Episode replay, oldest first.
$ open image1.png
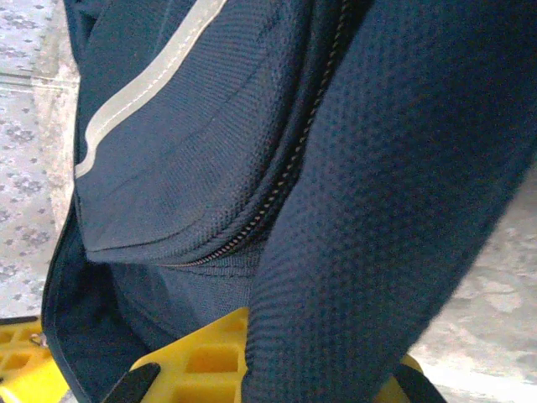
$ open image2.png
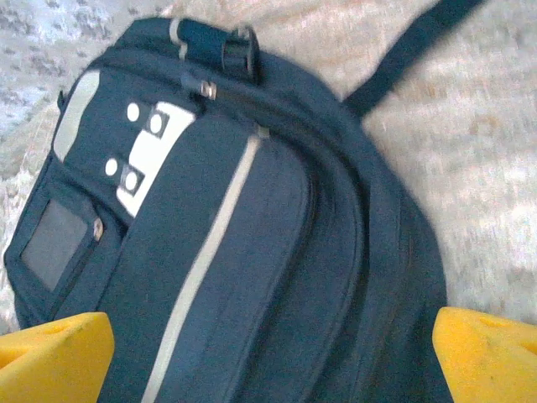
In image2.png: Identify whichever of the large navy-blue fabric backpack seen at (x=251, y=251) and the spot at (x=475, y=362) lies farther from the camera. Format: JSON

{"answer": "large navy-blue fabric backpack seen at (x=251, y=251)"}

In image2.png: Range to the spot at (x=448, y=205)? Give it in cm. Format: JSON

{"answer_cm": 21.1}

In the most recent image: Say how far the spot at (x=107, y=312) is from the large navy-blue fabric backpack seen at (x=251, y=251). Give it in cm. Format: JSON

{"answer_cm": 16.6}

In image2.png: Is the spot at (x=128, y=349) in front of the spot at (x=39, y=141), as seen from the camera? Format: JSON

{"answer": true}

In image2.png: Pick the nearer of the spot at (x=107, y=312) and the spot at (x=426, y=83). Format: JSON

{"answer": "spot at (x=426, y=83)"}

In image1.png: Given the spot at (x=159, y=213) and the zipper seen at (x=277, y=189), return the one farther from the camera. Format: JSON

{"answer": "spot at (x=159, y=213)"}

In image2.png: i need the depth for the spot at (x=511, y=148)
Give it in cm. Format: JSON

{"answer_cm": 19.6}

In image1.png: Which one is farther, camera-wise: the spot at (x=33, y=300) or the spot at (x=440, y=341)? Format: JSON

{"answer": "spot at (x=33, y=300)"}

